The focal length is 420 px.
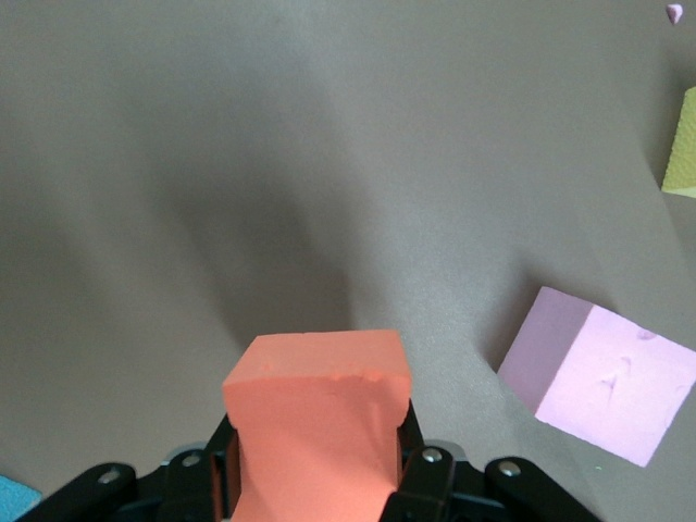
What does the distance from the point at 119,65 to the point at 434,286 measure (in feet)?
0.756

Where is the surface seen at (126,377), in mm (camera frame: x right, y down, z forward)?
(-140, 72, 262)

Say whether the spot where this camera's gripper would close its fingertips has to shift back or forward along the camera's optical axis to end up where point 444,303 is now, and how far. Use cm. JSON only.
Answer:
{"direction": "forward", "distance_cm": 9.1}

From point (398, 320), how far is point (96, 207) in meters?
0.197

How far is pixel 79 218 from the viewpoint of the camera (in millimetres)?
256

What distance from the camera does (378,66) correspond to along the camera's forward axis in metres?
0.246

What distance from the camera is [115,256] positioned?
0.843ft

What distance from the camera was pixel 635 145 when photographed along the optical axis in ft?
0.806

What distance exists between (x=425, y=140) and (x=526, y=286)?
10.7 cm

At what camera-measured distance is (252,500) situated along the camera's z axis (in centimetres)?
13.5

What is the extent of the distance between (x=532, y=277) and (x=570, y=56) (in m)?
0.131

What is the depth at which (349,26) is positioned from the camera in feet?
0.801

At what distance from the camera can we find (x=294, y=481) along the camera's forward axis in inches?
5.33

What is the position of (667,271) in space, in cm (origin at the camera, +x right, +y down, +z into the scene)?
(19.1, 0.5, 25.1)

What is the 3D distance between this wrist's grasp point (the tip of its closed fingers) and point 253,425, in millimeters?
39

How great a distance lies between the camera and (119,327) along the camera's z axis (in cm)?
26.0

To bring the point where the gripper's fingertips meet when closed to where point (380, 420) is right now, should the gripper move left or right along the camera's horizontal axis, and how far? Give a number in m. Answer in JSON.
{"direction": "right", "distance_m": 0.020}

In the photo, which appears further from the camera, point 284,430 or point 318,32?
point 318,32

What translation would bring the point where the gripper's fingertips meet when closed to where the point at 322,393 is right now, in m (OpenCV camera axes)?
(0.002, -0.019, -0.033)

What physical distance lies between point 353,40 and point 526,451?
0.271 m

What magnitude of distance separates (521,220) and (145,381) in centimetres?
25.1

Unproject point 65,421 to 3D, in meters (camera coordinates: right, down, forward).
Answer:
(-0.181, 0.101, 0.265)

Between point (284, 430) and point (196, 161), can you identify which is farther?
point (196, 161)

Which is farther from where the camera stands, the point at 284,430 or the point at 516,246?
the point at 516,246

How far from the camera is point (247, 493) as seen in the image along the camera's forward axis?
0.441 ft
